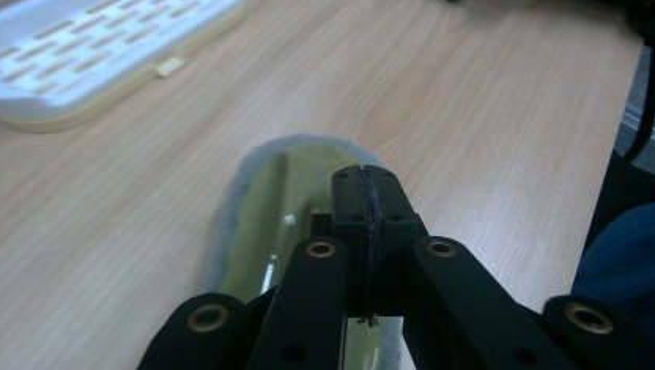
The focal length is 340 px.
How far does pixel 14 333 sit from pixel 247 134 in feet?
0.426

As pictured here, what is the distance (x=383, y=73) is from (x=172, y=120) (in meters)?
0.130

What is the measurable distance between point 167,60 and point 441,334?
203 mm

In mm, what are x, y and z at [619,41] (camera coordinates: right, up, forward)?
(219, 107, 253)

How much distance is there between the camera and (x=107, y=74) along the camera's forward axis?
17.9 cm

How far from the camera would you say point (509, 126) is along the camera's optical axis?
206 millimetres

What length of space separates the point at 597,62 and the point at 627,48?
0.111 feet

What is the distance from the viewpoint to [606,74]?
9.23 inches

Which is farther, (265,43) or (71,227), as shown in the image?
(265,43)

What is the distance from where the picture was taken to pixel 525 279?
16.3 centimetres

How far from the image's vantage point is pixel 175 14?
20.6 centimetres

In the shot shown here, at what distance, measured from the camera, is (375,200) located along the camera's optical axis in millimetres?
94

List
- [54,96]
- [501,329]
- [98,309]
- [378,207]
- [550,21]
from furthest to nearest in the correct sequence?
[550,21] → [54,96] → [98,309] → [378,207] → [501,329]

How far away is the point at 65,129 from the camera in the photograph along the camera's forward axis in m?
0.179

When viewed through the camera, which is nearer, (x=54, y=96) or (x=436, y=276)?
(x=436, y=276)

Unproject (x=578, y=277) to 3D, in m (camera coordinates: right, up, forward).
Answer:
(0.161, -0.060, 0.216)

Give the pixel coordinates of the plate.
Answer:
(271,224)

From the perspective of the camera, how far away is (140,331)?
14.1 centimetres
